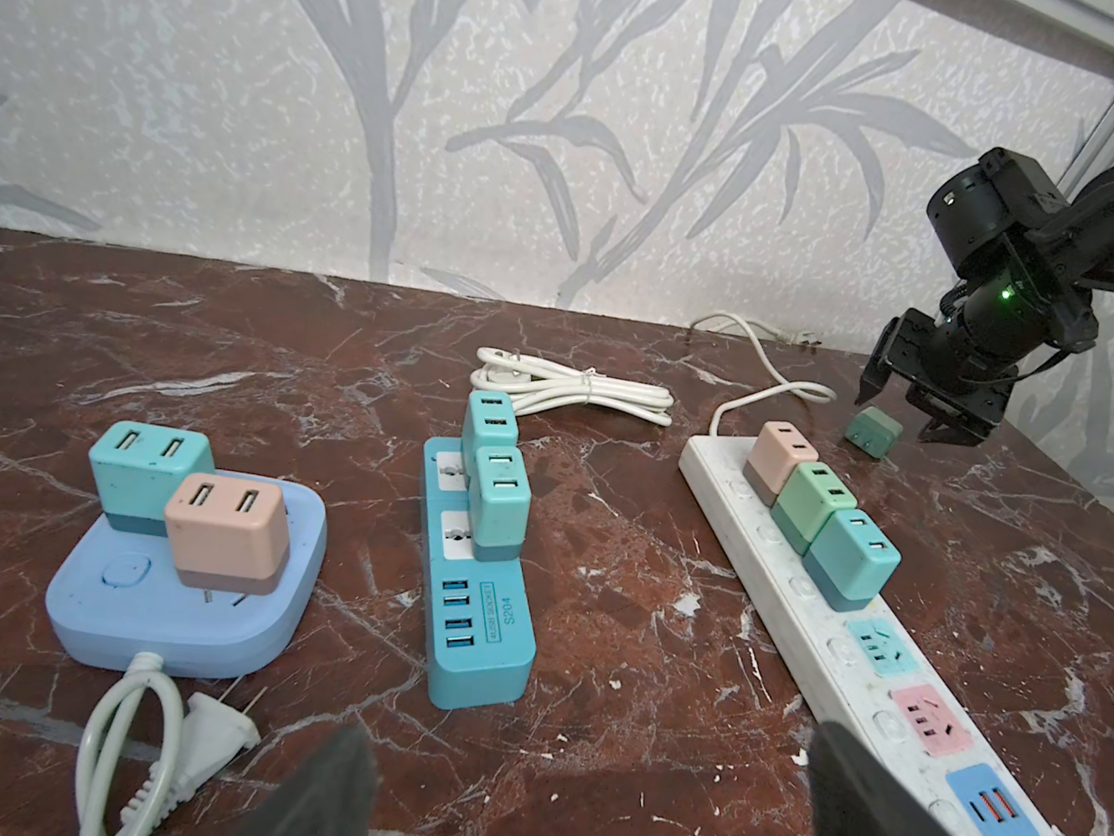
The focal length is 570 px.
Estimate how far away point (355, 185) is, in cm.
55.5
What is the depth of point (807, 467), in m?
0.382
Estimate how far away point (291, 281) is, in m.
0.532
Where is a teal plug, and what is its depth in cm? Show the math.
Position in the image: (143, 456)
Endpoints: (139, 533), (157, 426)
Size in the image = sqrt((157 - 139)**2 + (533 - 426)**2) = 109 px
Real size ~ 5.0 cm
Distance from the camera = focal length * real size / size in the image = 570 * 5.0 / 109 = 26.1 cm
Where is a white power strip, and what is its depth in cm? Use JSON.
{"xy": [869, 683], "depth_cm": 31.8}
